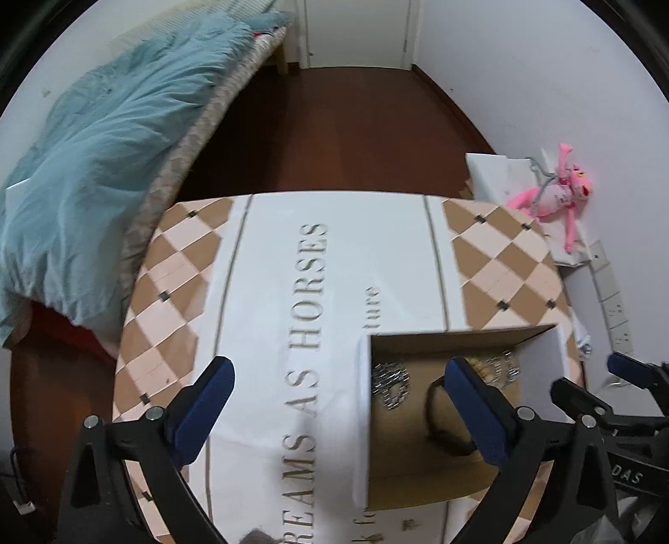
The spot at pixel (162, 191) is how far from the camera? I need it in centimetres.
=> About 38.0 centimetres
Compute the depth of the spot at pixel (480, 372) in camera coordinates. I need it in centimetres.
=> About 20.6 centimetres
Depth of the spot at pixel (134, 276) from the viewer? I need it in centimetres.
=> About 31.9 centimetres
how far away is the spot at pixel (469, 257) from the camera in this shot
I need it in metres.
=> About 0.274 metres
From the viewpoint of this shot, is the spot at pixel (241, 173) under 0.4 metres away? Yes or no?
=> No
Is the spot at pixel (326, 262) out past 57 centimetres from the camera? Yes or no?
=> No
